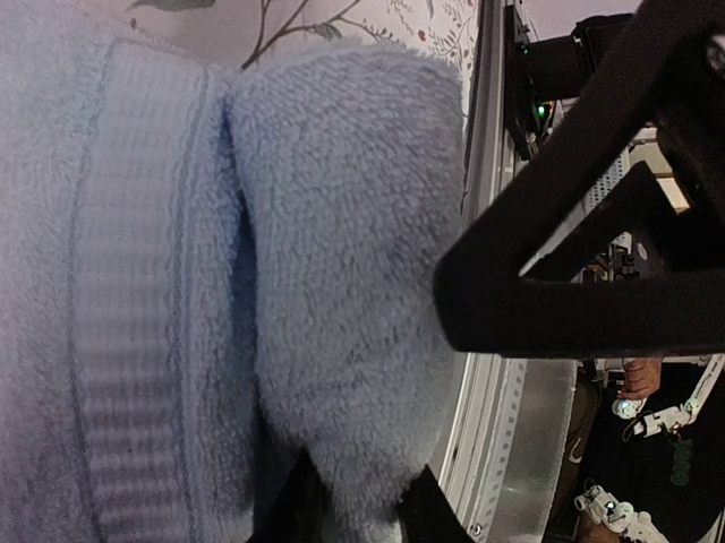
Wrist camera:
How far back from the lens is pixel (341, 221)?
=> Pixel (341, 221) sits about 0.068 m away.
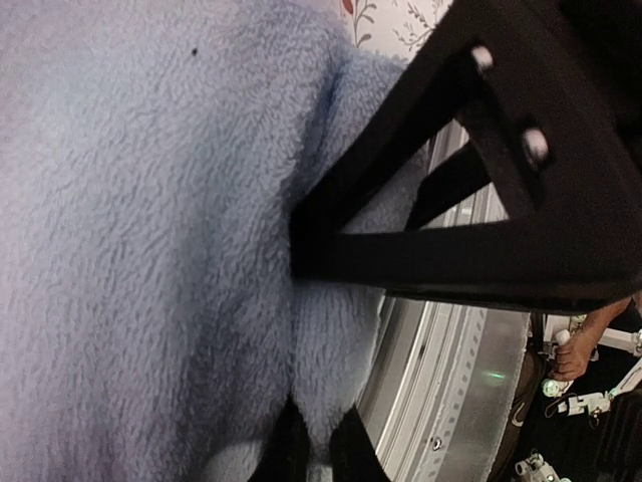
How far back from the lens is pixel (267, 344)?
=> Pixel (267, 344) sits about 0.078 m away.
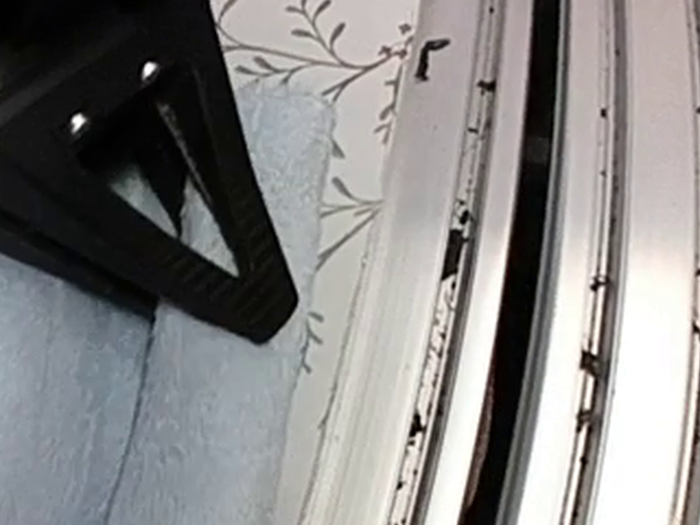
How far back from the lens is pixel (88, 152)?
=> Pixel (88, 152) sits about 0.174 m away.
